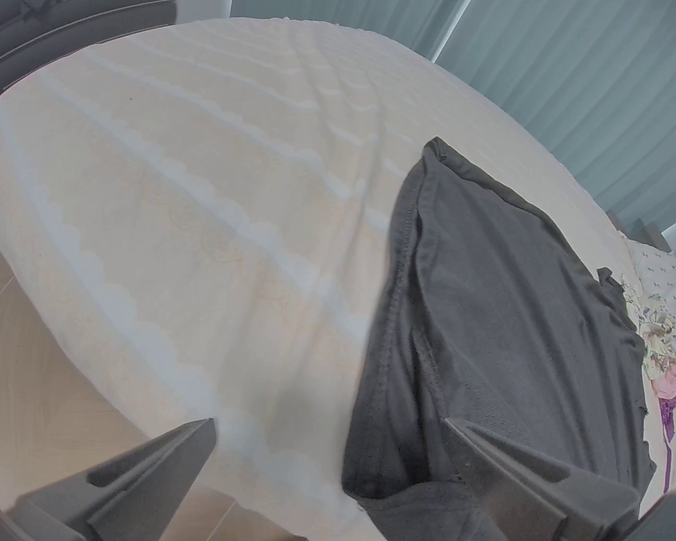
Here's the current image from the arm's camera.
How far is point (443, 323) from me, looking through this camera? 14.2 cm
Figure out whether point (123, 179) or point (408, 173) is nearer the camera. point (123, 179)
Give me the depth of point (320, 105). 24.6 cm
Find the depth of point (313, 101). 24.4 cm
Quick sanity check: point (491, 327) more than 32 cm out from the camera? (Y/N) N
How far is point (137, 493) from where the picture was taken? 3.6 cm
